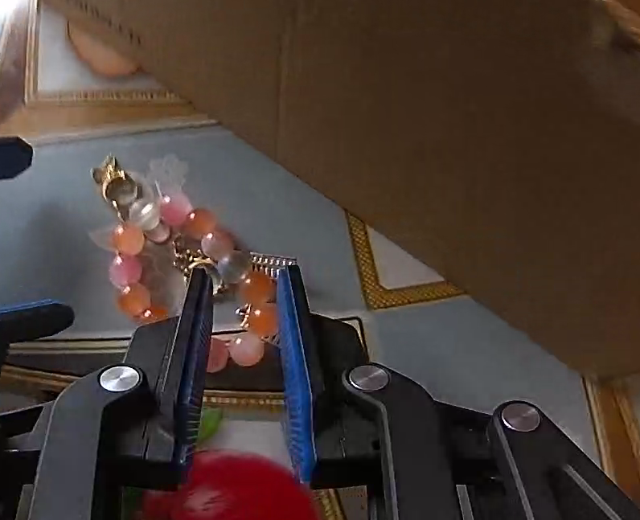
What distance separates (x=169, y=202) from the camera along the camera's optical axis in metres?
0.16

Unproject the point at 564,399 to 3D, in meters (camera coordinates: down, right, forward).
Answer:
(0.050, 0.082, 0.147)

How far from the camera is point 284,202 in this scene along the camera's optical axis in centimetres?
16.4

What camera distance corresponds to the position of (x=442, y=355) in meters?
0.15

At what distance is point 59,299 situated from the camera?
0.14m

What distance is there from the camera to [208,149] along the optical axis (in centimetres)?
16.8

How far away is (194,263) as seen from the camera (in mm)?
153

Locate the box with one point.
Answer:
(434, 86)

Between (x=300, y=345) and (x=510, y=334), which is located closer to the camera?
(x=300, y=345)

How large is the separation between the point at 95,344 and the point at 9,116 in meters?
0.10

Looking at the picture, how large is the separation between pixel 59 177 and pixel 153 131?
39 millimetres

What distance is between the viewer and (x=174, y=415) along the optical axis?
0.246 feet

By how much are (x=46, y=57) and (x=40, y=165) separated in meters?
0.06

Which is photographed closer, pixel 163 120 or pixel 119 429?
pixel 119 429

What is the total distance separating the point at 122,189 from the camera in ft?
0.52

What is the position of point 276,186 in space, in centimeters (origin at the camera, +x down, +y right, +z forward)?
(-2.5, -1.4, 16.6)

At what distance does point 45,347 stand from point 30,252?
0.03m

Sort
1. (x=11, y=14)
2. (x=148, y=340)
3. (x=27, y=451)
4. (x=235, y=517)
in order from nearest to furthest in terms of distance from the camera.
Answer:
1. (x=27, y=451)
2. (x=148, y=340)
3. (x=235, y=517)
4. (x=11, y=14)
